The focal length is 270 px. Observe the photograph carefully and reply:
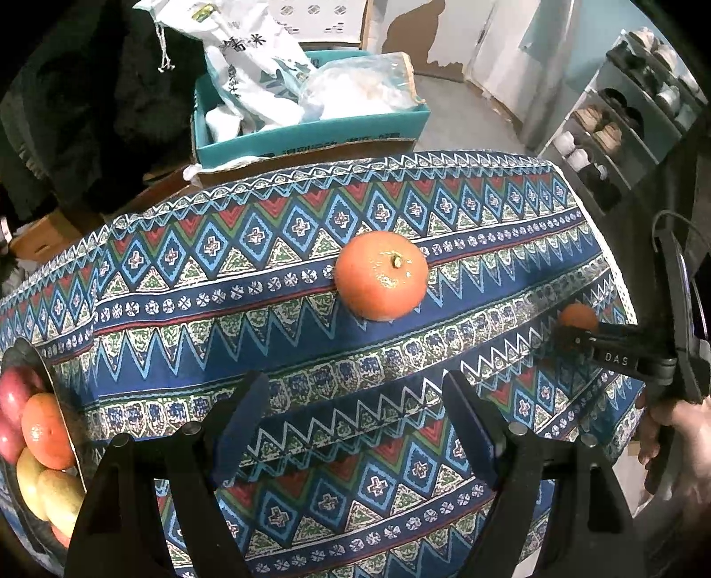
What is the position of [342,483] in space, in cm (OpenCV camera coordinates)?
(-0.7, 12.5, 15.6)

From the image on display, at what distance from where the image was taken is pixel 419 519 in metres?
0.147

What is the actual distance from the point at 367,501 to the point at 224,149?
1.259 feet

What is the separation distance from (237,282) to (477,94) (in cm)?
176.8

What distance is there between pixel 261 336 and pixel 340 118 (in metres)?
0.288

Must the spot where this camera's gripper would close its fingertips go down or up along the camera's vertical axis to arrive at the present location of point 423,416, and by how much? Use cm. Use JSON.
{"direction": "down", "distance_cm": 5.1}

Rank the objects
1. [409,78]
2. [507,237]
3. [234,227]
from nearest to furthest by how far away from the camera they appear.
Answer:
[234,227] → [507,237] → [409,78]

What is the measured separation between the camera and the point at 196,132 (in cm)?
25.7

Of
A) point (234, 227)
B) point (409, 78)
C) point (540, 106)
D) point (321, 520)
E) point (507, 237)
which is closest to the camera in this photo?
point (321, 520)

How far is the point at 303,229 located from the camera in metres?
0.209

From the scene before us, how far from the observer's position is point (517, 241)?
0.257 metres

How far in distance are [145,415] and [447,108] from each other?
144.7 cm

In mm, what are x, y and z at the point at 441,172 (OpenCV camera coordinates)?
(89, -130, 247)

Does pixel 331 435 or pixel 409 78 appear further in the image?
pixel 409 78

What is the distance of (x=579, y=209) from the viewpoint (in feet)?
0.891

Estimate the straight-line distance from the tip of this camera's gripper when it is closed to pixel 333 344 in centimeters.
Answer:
6.4

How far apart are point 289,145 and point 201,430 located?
0.342 m

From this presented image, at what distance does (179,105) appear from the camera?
0.966ft

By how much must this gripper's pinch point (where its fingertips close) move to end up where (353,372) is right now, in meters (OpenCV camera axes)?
(0.000, 0.017, 0.058)

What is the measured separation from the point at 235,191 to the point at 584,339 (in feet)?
1.046

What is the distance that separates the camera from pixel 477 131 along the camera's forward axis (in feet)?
3.176

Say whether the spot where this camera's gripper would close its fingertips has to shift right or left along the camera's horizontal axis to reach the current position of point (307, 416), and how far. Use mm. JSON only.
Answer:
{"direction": "left", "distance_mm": 31}

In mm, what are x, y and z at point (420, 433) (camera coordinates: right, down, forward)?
(49, 98, 179)

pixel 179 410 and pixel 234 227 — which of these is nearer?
pixel 179 410

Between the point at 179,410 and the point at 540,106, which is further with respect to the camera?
the point at 540,106

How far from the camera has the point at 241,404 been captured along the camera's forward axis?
0.080 meters

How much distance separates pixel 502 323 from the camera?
22.3 cm
